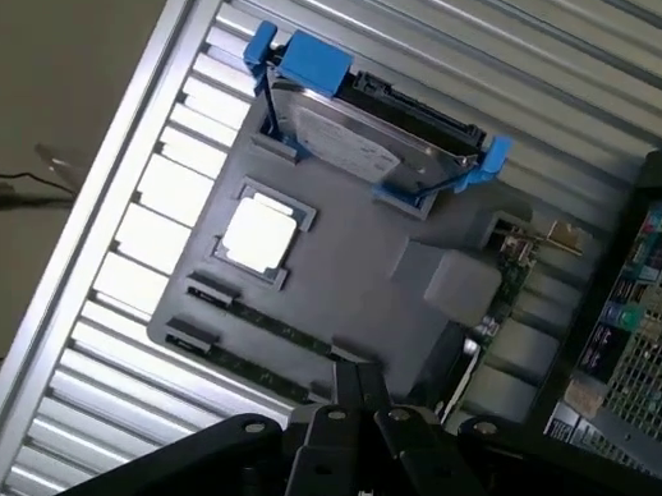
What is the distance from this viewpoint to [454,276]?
22.6cm

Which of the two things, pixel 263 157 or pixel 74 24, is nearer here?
pixel 263 157

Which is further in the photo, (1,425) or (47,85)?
(47,85)

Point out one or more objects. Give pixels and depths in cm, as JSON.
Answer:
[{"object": "ram", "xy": [260, 321], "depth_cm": 34.9}, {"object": "floor", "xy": [24, 37], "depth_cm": 121.4}, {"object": "square processor", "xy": [257, 234], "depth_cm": 34.5}, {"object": "grey holder", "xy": [344, 267], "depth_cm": 36.2}]

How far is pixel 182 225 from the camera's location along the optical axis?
0.365 meters

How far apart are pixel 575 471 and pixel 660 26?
0.403 meters

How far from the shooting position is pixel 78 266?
1.205 feet

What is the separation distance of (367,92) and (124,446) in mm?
317

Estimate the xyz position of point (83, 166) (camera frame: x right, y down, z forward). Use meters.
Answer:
(-0.613, -0.202, 1.220)

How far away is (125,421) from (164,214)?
0.157 meters

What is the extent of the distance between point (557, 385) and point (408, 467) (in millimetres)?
324

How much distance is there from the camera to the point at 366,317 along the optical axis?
36.4 cm

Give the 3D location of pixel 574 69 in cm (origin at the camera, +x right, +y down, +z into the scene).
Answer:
(18.1, -13.2, 37.1)

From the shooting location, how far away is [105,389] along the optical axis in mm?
371

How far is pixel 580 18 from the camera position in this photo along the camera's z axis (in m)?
0.370

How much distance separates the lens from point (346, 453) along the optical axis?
93mm

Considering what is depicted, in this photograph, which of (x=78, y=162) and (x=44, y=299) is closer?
(x=44, y=299)

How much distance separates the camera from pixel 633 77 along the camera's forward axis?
373 mm
